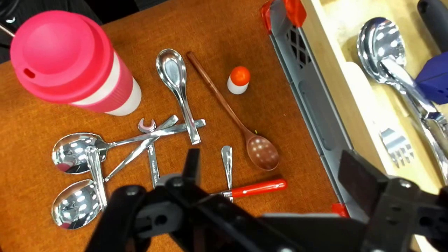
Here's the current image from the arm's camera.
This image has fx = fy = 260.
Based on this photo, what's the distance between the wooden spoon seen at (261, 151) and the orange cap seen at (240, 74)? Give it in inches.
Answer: 5
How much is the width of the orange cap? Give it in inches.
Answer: 1
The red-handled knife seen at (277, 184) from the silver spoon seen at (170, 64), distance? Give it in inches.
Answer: 10
